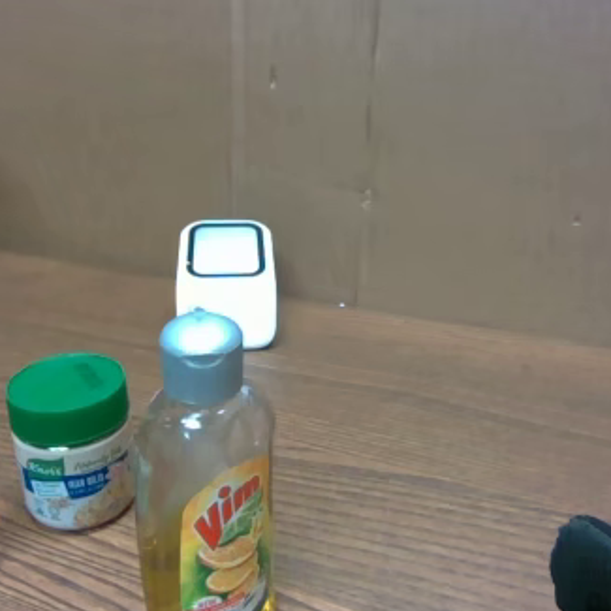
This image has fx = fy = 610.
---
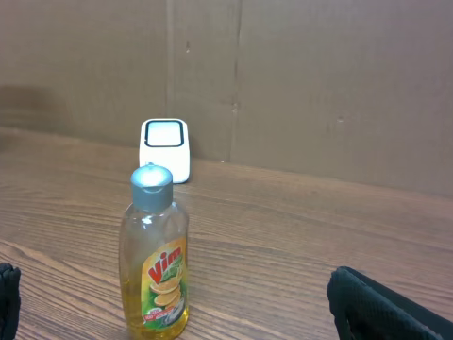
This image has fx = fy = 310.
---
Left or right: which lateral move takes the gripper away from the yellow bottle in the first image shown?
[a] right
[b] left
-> [a]
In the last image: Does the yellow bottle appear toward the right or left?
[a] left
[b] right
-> [a]
